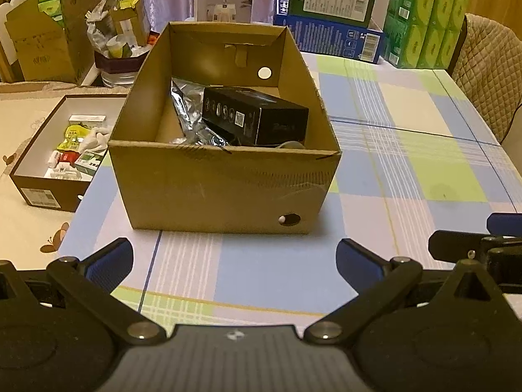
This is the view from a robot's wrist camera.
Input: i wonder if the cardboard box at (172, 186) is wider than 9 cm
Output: Yes.
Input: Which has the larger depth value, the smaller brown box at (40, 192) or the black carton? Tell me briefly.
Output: The smaller brown box, I'd say.
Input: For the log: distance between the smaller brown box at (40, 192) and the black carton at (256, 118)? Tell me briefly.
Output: Roughly 57.5 cm in a straight line.
